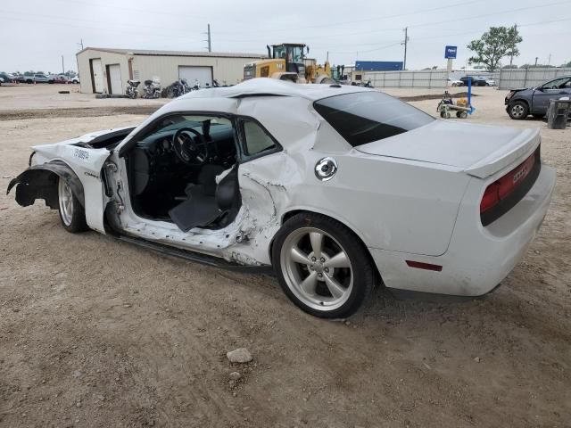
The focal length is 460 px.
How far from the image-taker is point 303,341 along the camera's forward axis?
2877mm

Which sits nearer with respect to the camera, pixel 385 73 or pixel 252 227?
pixel 252 227

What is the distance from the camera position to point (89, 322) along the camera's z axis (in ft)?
10.4

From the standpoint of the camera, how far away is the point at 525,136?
3135 millimetres

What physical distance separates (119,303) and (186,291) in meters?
0.50

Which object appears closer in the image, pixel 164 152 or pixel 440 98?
pixel 164 152

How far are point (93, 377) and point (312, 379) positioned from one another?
1.24 metres

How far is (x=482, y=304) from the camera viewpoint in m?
3.25

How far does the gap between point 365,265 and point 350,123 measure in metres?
0.96

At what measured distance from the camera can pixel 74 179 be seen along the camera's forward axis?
173 inches

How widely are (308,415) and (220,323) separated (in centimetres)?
105

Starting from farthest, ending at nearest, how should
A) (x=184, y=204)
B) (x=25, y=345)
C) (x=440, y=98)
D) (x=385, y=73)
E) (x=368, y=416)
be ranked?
(x=385, y=73) > (x=440, y=98) > (x=184, y=204) > (x=25, y=345) > (x=368, y=416)

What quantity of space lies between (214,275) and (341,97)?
5.79ft

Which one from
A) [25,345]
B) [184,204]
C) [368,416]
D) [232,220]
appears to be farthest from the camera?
[184,204]

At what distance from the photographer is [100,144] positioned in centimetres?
461

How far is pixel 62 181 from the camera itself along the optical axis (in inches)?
187

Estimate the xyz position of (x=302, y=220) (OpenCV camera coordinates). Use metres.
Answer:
(0.10, 0.04, 2.90)

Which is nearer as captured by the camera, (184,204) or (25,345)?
(25,345)

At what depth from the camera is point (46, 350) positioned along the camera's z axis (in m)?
2.86

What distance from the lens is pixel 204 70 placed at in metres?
42.5

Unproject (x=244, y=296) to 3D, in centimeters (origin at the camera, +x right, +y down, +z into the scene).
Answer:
(-31, 63, 347)

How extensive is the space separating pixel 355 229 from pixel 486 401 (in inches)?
43.9

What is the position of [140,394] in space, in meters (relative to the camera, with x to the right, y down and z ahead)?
(-0.78, 0.97, 2.45)
